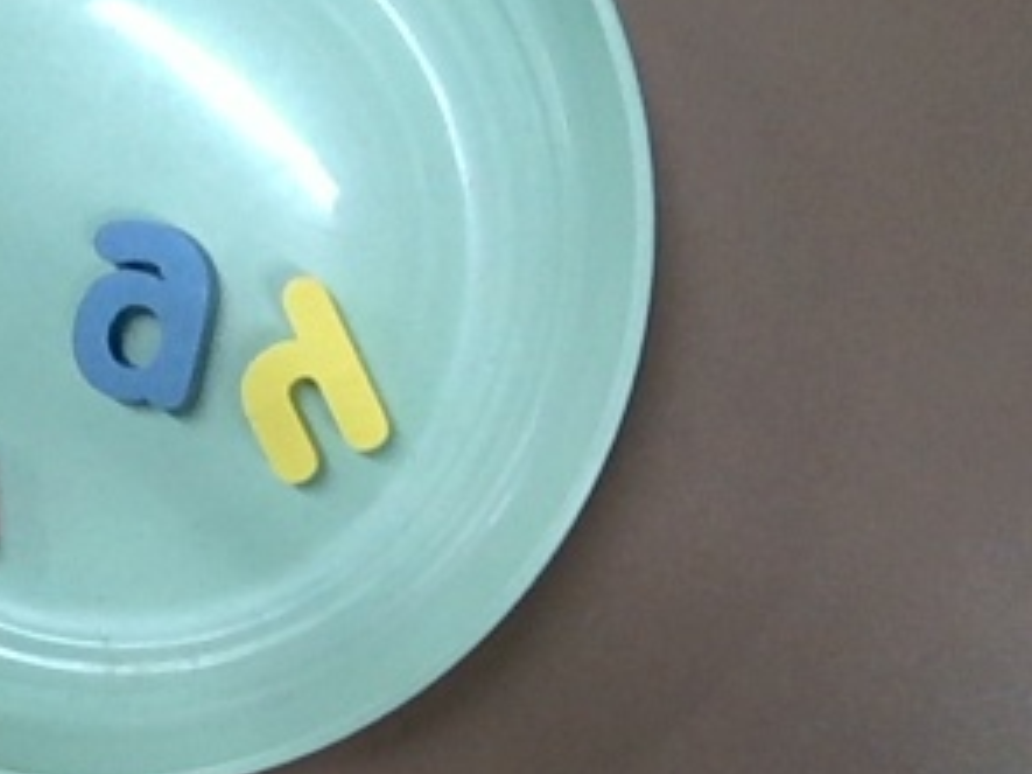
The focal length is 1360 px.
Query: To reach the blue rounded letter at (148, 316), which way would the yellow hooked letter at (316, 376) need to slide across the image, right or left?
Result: left
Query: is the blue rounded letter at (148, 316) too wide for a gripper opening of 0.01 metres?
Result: yes
